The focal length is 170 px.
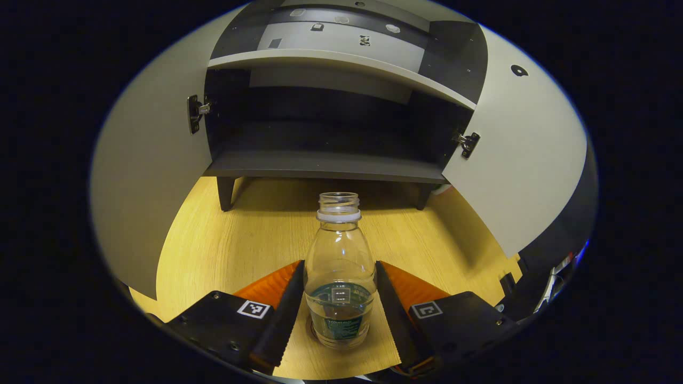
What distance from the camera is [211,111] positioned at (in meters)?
0.166

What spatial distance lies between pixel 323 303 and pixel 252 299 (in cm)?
5.3

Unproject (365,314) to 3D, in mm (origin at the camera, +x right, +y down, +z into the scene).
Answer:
(20, 110, 105)

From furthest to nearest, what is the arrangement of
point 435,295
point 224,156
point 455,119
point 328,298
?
point 455,119, point 224,156, point 328,298, point 435,295

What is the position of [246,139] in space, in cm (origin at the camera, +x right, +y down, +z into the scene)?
(-18.3, -12.2, 27.9)

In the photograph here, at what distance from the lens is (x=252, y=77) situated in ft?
0.986

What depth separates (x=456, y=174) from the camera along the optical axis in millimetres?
268

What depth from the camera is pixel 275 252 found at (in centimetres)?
25.7

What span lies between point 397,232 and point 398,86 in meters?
0.452

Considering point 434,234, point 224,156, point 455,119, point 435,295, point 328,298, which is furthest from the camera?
point 434,234

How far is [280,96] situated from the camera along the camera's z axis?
36.7 centimetres

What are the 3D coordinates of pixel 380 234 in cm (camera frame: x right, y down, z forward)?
(7.9, 8.9, 32.4)

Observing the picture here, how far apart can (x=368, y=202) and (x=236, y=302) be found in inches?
13.77

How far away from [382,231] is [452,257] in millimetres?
181

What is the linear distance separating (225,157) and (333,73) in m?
0.354

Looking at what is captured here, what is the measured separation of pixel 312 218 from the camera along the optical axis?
0.325 meters

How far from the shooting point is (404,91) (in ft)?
1.288

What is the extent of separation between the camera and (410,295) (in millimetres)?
86

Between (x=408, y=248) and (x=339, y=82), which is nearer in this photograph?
(x=408, y=248)

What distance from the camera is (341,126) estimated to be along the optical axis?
407mm

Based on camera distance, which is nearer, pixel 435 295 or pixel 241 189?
pixel 435 295

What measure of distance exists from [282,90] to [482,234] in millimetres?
722
